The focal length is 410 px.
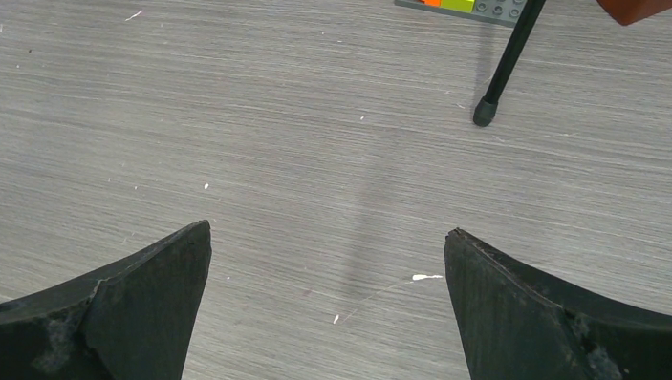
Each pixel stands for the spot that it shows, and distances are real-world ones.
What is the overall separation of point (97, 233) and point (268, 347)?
22.0cm

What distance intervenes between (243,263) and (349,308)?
0.11 metres

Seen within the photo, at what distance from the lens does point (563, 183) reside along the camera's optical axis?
1.222ft

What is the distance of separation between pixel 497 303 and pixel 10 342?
9.7 cm

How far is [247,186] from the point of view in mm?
419

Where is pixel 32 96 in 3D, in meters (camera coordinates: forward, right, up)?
(0.487, -0.365, 0.112)

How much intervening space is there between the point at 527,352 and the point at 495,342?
0.63 inches

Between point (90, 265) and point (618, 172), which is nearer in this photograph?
point (618, 172)

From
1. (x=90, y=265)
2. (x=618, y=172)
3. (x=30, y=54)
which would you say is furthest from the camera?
(x=30, y=54)

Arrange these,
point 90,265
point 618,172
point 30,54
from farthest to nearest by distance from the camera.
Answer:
point 30,54, point 90,265, point 618,172

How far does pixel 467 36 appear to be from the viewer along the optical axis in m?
0.42

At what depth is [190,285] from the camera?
0.13 meters

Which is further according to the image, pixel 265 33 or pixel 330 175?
pixel 265 33

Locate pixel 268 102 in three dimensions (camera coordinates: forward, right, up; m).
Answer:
(0.436, -0.072, 0.093)

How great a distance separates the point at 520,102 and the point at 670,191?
14.7 cm

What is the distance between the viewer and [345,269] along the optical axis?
1.266 feet

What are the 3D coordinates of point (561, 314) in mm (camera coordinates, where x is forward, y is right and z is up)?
(74, 41, -22)

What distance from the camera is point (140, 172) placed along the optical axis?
1.449 ft

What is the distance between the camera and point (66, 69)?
1.599 feet

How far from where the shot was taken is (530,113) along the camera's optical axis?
15.39 inches

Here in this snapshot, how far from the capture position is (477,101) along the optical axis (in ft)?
1.32

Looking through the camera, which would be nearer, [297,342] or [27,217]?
[297,342]

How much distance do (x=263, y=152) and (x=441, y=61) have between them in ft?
0.66
